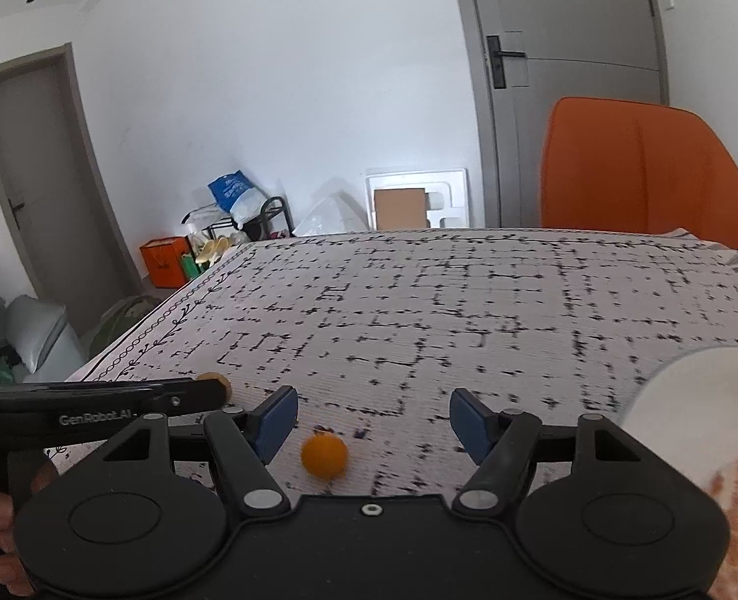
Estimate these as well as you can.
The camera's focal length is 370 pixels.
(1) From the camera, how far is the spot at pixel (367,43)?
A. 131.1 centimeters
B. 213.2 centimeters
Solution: A. 131.1 centimeters
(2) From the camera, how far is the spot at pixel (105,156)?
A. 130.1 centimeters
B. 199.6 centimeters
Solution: B. 199.6 centimeters
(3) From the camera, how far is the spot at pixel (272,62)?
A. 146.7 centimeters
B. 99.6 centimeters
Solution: A. 146.7 centimeters
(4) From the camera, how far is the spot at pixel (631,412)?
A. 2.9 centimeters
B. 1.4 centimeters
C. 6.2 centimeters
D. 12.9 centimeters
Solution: D. 12.9 centimeters
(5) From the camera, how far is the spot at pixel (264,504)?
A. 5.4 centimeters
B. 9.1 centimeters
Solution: A. 5.4 centimeters
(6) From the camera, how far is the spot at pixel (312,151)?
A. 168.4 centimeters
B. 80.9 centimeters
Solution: A. 168.4 centimeters
